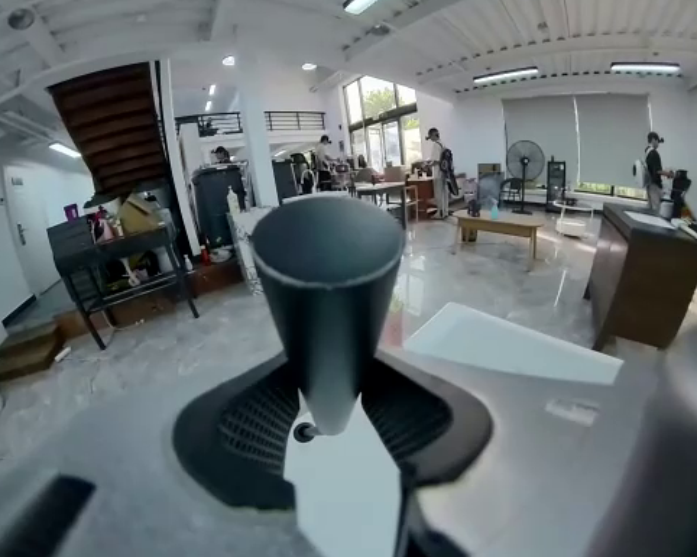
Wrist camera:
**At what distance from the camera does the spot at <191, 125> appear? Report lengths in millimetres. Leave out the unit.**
2300

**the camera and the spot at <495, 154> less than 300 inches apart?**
yes

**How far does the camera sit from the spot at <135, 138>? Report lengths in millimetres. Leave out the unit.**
1787

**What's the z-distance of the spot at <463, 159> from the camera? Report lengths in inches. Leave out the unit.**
197.7

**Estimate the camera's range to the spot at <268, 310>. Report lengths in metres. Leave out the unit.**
1.798

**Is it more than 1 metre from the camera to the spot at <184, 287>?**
yes

